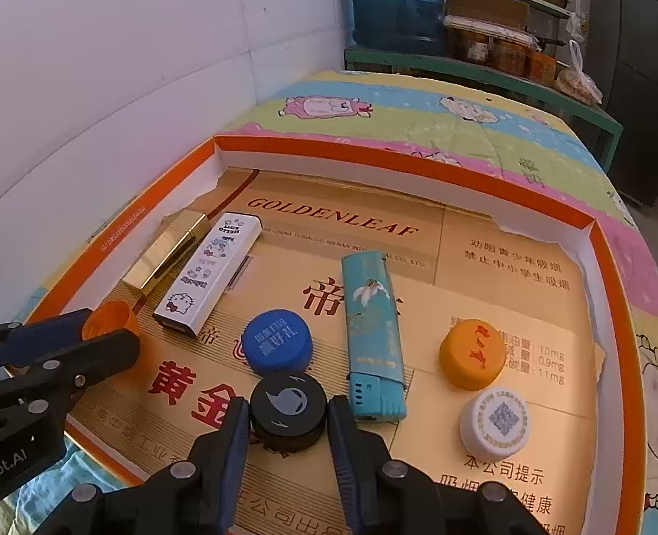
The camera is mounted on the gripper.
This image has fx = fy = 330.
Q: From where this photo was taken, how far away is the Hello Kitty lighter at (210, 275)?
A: 0.161 m.
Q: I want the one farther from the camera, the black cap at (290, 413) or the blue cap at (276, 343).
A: The blue cap lies farther out.
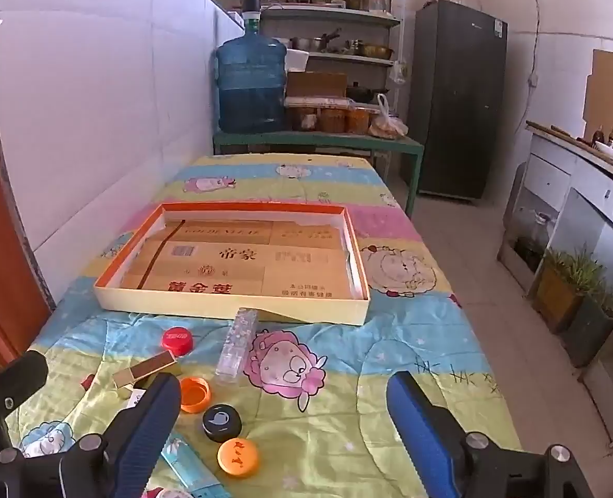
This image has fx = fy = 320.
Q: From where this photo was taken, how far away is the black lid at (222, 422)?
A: 0.205 m.
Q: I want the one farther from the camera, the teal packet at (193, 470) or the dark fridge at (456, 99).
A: The dark fridge lies farther out.
